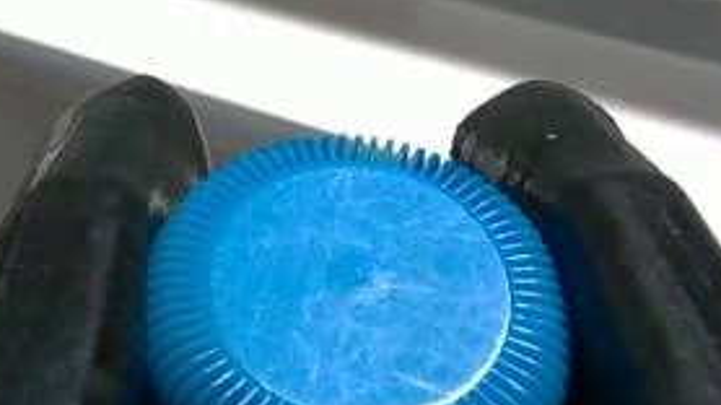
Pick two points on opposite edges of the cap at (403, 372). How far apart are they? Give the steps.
Actual size: about 2.7 cm
Edges: (149, 372), (566, 372)
Apparent size = 566 - 149 = 417 px
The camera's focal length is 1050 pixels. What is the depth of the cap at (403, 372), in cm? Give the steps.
Depth = focal length * actual size / apparent size = 1050 * 2.7 / 417 = 6.8 cm
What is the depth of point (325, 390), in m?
0.065
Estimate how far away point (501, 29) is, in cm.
18.4
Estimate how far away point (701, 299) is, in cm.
6.5
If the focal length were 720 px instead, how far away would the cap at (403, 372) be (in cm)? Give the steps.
Depth = focal length * actual size / apparent size = 720 * 2.7 / 417 = 4.7 cm
